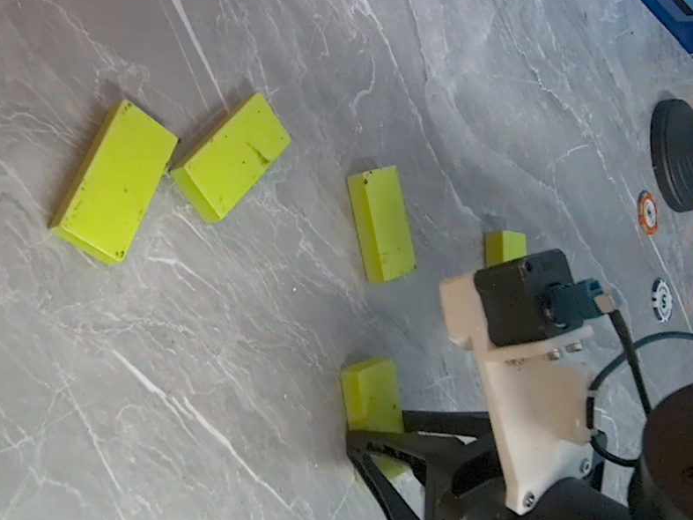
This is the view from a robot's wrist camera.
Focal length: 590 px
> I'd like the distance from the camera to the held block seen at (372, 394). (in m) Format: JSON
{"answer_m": 0.328}
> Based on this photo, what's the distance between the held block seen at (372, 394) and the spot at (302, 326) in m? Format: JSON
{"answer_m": 0.052}
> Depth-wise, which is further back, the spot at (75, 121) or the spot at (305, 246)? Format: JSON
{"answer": "spot at (305, 246)"}
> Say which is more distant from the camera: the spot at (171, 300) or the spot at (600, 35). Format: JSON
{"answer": "spot at (600, 35)"}
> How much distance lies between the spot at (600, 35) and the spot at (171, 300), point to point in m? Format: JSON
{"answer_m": 0.508}
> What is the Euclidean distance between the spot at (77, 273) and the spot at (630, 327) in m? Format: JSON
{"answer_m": 0.509}
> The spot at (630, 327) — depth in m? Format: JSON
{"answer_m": 0.582}
